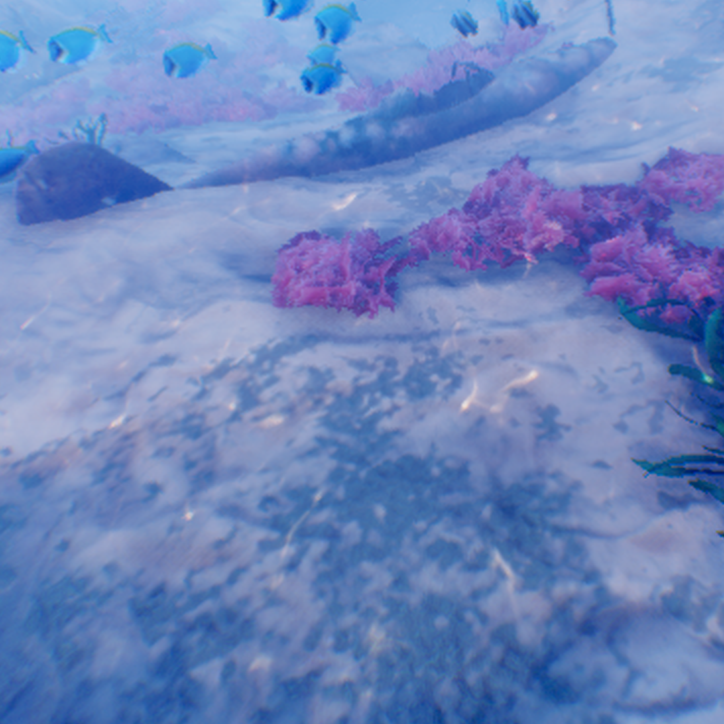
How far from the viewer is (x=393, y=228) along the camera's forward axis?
8439 millimetres

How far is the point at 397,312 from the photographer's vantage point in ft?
23.7

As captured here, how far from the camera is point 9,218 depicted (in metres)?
9.03

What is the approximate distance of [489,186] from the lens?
26.3 ft

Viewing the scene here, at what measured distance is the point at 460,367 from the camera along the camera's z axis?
21.5 feet

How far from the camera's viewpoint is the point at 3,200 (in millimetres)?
9381

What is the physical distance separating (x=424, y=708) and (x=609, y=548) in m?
1.70

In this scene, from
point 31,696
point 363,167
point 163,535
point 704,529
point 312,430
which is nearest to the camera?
point 704,529

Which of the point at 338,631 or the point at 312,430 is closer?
the point at 338,631

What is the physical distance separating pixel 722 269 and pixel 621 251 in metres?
1.06

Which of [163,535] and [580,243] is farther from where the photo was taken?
[580,243]

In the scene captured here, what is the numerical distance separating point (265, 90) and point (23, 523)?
15210 mm

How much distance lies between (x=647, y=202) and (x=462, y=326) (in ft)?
9.81

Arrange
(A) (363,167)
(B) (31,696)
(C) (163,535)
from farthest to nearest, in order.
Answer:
(A) (363,167), (C) (163,535), (B) (31,696)

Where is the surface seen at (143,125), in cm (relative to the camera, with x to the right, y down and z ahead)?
(-443, -491, 1324)

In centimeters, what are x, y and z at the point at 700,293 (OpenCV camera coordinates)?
(334, -67, 605)

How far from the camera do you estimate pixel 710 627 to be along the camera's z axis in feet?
14.6

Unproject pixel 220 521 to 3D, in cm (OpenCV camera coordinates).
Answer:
(-112, 125, 582)

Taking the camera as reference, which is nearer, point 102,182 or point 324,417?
point 324,417

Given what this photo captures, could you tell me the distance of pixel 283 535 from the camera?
18.5 ft

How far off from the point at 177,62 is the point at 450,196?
162 inches

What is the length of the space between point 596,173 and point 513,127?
7.95 feet

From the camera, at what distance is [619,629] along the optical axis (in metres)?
4.62
